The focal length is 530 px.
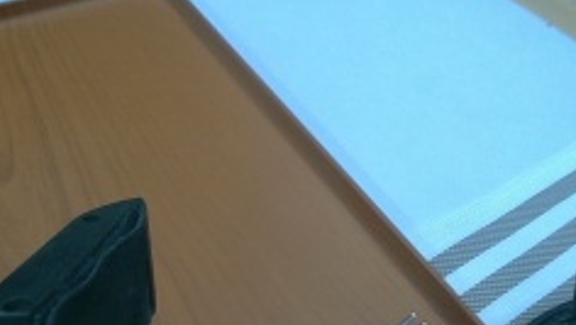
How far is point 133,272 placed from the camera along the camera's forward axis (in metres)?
0.084

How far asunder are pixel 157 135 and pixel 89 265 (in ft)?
0.792

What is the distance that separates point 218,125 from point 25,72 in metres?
0.132

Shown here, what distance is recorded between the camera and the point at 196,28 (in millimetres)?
375

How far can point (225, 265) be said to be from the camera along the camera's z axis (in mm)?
252

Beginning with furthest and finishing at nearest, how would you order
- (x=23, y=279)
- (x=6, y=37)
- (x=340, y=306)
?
(x=6, y=37)
(x=340, y=306)
(x=23, y=279)

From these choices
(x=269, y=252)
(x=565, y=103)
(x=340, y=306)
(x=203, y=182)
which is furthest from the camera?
(x=565, y=103)

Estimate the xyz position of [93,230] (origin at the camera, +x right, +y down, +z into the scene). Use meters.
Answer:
(-0.030, 0.011, 0.083)

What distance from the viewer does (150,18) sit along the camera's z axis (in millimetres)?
389

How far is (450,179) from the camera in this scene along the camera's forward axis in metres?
0.294

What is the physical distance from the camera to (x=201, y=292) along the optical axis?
241mm

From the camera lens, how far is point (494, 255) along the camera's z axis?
25.8 cm

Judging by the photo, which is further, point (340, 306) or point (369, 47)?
point (369, 47)

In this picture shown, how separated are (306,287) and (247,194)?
0.063 metres

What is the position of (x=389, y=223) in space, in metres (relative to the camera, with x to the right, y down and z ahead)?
(0.050, 0.030, 0.255)

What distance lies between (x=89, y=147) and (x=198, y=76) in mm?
83

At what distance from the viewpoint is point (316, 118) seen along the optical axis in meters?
0.325

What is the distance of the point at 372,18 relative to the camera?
15.87 inches

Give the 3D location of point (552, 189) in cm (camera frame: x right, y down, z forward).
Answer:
(14.9, 1.5, 28.9)

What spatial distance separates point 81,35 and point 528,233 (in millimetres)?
310

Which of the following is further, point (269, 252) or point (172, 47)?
point (172, 47)

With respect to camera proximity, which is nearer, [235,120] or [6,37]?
[235,120]

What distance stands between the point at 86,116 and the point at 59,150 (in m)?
0.029
